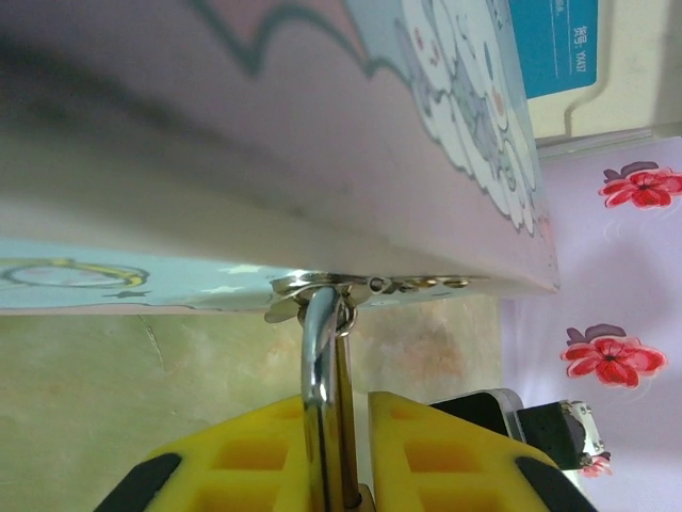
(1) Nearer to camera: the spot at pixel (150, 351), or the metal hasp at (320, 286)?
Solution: the metal hasp at (320, 286)
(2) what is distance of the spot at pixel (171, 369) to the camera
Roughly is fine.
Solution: 108 mm
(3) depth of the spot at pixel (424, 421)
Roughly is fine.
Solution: 74 mm
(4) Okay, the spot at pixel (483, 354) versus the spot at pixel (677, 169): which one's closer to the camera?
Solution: the spot at pixel (483, 354)
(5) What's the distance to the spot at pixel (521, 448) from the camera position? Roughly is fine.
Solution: 65 mm
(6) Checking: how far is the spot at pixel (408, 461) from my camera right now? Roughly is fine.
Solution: 64 mm
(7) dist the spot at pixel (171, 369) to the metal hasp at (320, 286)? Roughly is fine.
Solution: 61 mm
